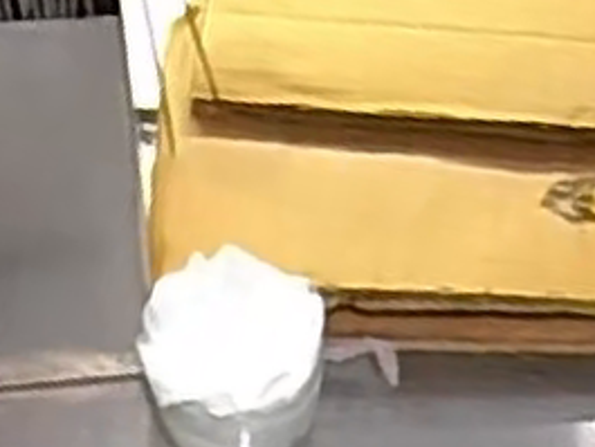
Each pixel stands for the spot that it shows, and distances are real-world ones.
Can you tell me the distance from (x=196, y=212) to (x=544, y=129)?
0.159 metres

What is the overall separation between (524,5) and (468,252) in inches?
5.67

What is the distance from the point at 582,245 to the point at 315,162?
0.118m

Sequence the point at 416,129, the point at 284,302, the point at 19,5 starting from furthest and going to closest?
the point at 416,129
the point at 284,302
the point at 19,5

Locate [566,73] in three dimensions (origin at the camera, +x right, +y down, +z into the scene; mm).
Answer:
(122, -68, 677)

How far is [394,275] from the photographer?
607 mm

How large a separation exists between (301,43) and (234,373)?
0.182 m

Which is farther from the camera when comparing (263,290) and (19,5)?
(263,290)

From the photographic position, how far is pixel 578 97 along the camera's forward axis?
2.203 feet

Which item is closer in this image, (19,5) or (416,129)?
(19,5)

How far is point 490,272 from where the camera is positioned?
61.3cm

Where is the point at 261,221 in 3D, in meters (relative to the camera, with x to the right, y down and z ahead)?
(-0.015, -0.001, 0.623)

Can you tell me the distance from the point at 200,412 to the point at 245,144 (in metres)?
0.137

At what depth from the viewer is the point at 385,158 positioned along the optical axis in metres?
0.651

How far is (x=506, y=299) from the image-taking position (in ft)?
2.017

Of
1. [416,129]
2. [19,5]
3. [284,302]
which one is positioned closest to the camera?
[19,5]

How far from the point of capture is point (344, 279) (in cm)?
60.5

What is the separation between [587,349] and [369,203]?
0.359ft

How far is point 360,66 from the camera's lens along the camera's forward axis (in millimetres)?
676

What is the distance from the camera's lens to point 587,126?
0.662 meters

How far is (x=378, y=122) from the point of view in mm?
662

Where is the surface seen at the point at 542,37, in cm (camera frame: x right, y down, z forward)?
(11.2, -8.5, 68.9)
